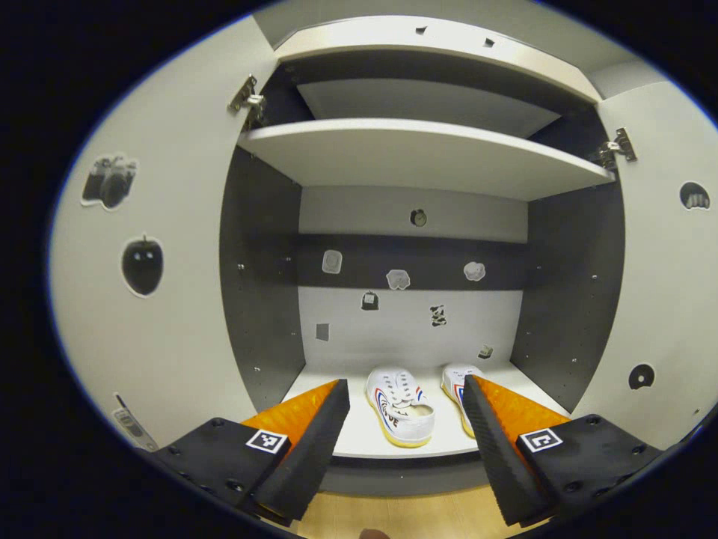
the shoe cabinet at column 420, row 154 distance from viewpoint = 0.294 m
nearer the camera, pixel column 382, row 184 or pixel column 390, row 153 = pixel column 390, row 153
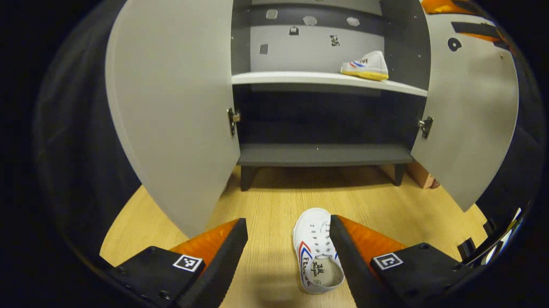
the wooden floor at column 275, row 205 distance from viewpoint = 0.429 m
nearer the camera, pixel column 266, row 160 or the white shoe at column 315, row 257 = the white shoe at column 315, row 257
